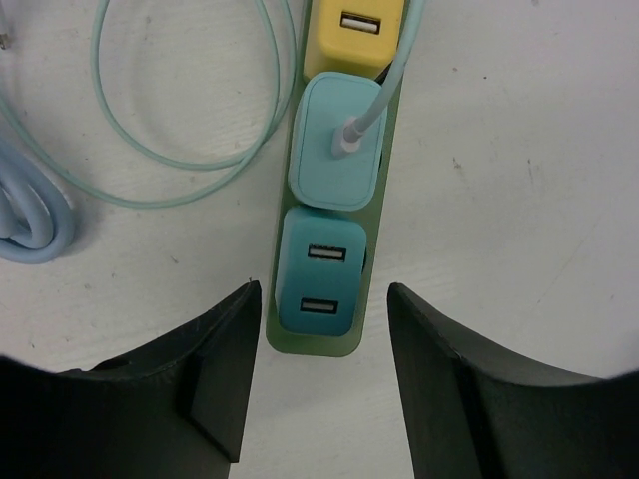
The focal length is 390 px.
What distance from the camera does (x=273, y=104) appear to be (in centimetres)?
18.9

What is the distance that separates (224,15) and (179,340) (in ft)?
0.52

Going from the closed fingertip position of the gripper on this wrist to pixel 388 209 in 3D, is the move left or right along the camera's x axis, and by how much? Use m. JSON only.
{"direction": "right", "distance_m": 0.034}

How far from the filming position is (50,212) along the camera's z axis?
0.547 ft

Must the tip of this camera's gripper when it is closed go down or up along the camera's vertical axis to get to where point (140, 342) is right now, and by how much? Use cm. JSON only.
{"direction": "down", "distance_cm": 3.2}

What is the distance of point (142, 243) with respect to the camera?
0.630ft

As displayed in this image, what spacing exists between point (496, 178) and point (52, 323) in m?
0.24

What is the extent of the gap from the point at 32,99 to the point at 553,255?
0.911 feet

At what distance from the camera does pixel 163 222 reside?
0.629 feet

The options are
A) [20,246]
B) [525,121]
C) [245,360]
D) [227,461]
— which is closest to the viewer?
[227,461]

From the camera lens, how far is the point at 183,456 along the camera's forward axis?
0.242 ft

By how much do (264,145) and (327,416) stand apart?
0.15 meters

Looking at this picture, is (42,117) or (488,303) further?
(488,303)

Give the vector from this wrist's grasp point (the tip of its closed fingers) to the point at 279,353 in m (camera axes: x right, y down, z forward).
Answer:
(-0.025, 0.040, 0.062)

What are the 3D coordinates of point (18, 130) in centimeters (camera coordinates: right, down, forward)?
(-13.7, -5.1, 17.3)

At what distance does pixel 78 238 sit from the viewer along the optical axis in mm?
187

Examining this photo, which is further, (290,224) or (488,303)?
(488,303)

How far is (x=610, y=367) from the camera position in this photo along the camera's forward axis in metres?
0.24

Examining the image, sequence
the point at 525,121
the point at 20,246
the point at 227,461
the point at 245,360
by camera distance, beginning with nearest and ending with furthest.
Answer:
the point at 227,461
the point at 245,360
the point at 20,246
the point at 525,121

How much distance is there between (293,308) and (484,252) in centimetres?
13.3

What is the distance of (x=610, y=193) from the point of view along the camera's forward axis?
223 millimetres

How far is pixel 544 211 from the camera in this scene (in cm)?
21.9

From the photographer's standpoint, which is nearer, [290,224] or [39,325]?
[290,224]

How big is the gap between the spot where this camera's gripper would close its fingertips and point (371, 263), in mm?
51

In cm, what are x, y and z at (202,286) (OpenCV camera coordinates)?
(-6.4, 2.1, 20.0)

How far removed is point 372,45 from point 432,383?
0.323 ft

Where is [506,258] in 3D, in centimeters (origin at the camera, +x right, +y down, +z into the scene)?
(10.1, 0.7, 22.1)
